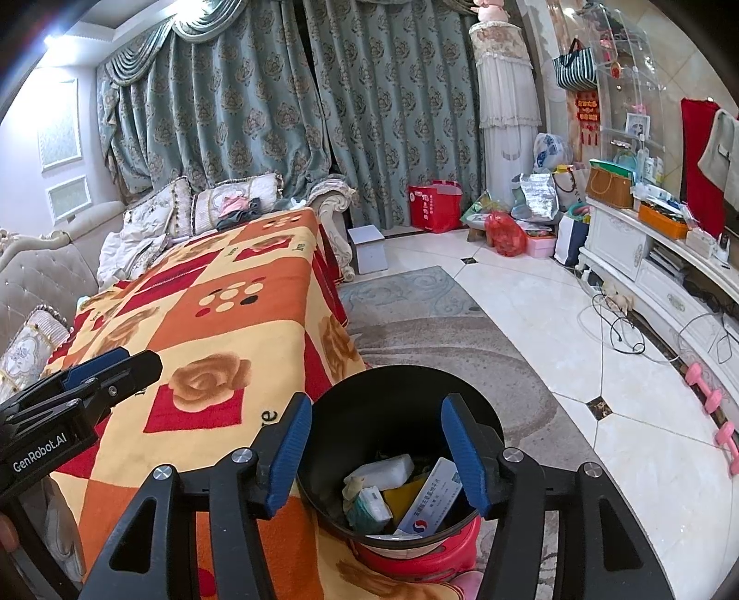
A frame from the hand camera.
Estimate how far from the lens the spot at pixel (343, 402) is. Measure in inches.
12.7 in
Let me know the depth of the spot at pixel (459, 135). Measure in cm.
184.7 cm
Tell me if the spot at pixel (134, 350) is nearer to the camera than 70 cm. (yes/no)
yes
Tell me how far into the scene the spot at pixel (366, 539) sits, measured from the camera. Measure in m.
0.186 m
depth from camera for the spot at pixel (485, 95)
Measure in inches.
58.6 in
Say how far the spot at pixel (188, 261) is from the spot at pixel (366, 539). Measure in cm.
96.5 cm
